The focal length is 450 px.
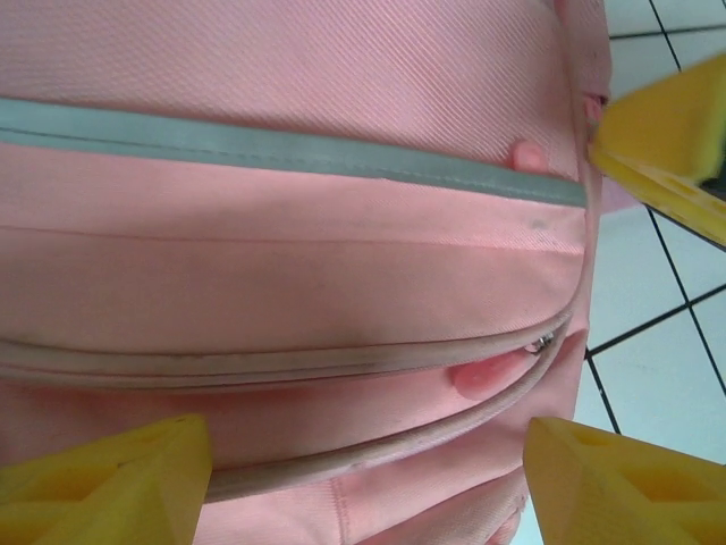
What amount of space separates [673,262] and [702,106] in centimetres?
23.1

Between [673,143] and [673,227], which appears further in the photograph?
[673,227]

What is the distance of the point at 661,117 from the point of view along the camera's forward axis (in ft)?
0.400

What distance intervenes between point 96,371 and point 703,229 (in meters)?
0.193

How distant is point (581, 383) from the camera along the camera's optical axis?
0.833 feet

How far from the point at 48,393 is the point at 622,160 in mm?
164

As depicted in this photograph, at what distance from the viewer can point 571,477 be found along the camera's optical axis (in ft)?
0.249

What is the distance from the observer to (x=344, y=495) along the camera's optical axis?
0.128 meters

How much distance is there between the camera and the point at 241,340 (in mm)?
106

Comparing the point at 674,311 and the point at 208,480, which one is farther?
the point at 674,311

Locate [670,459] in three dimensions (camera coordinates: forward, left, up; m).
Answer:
(0.072, -0.050, -0.030)

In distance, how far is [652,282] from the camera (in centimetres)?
29.2

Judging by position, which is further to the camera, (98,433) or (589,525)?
(98,433)

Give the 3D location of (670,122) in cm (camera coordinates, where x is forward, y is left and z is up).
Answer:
(11.9, -8.3, 4.1)

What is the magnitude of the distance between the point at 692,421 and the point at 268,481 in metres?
0.288

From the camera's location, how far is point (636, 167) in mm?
133

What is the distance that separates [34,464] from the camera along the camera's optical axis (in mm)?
70

